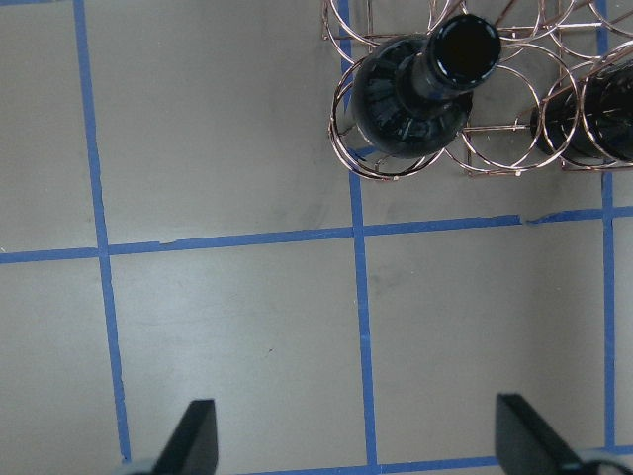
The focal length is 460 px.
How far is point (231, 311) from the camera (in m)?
0.443
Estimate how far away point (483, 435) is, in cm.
45.2
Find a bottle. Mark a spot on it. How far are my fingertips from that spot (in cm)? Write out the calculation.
Where the fingertips would meet: at (353, 406), depth: about 16.0 cm
Bottle: at (413, 84), depth: about 21.4 cm
Forward = object depth - fingertip depth = 21.4 - 16.0 = 5.4 cm
Right of the fingertips: about 3.2 cm
Down from the fingertips: about -13.0 cm
Distance = sqrt(forward^2 + right^2 + down^2) = sqrt(5.4^2 + 3.2^2 + (-13.0)^2) = 14.4 cm
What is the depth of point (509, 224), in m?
0.434
